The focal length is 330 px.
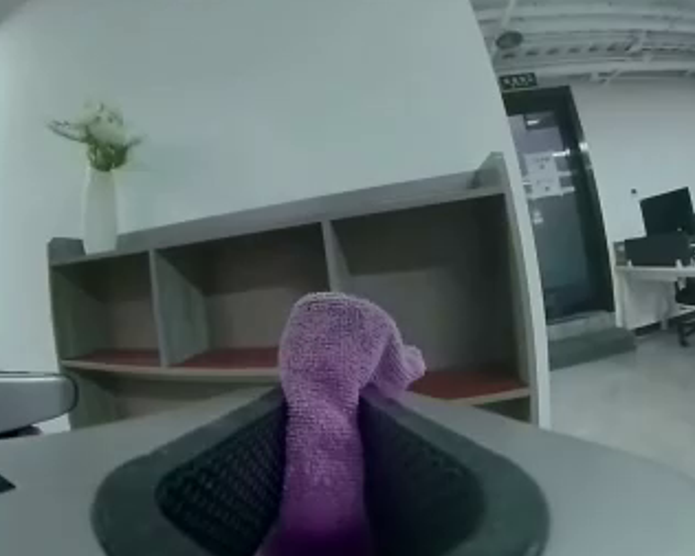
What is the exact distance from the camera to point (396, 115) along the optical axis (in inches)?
22.04

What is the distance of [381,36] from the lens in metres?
0.550

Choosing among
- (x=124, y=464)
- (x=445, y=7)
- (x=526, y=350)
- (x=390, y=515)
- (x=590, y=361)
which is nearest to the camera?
(x=124, y=464)

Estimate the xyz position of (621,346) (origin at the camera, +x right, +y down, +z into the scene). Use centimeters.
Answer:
(266.3, 74.9, 278.6)

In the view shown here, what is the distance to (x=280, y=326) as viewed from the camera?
2.011 ft

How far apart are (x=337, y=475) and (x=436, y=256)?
48.8 cm

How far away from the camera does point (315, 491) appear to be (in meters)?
0.107

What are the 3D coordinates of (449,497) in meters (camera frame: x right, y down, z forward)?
(0.024, 0.052, 0.071)

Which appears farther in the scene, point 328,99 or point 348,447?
point 328,99

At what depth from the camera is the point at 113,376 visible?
68.7 cm

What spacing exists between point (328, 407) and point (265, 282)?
534mm

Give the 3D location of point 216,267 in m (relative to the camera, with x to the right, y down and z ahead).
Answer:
(-0.260, -0.017, 0.633)

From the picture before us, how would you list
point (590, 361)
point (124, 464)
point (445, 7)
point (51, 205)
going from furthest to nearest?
point (590, 361)
point (51, 205)
point (445, 7)
point (124, 464)

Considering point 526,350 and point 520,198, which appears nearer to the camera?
point 526,350

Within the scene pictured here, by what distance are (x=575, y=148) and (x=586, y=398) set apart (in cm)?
231.7

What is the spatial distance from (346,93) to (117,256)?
20.65 inches

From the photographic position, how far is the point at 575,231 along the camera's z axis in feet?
9.487

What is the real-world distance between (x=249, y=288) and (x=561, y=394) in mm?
2650

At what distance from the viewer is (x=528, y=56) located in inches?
96.84

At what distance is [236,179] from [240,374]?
371 millimetres

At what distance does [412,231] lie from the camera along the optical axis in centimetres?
56.0

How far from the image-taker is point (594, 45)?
7.283 feet

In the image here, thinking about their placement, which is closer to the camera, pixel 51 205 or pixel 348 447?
pixel 348 447
